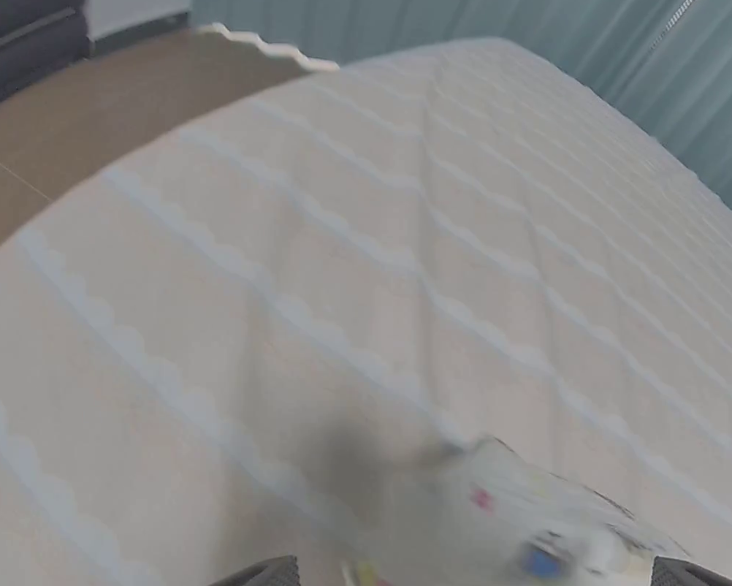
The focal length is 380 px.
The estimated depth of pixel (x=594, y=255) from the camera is 33.5 centimetres.
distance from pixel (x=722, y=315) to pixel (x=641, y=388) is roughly 27.3 centimetres
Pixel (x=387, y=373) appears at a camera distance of 20.6 centimetres.
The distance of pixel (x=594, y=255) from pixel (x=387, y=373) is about 26.3 centimetres.
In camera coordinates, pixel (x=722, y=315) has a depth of 35.4 centimetres.
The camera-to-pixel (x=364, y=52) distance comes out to 133.7 centimetres.
